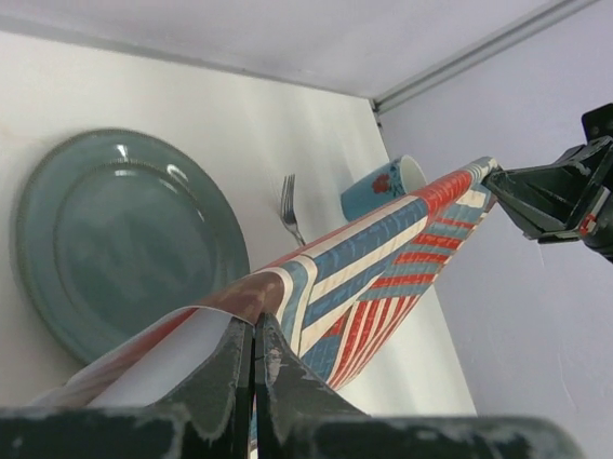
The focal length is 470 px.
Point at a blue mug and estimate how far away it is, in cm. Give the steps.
Location: (378, 188)
Opposite edges: (342, 207), (417, 167)
Span in the image = sqrt((417 - 342)^2 + (207 - 167)^2) = 85 px
Actual span: about 11.5 cm
Distance = focal length * actual span / span in the image = 470 * 11.5 / 85 = 63.6 cm
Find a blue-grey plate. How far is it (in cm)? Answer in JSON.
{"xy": [130, 238], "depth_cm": 39.3}
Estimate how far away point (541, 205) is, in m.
0.422
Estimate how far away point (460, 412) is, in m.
0.783
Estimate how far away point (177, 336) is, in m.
0.142
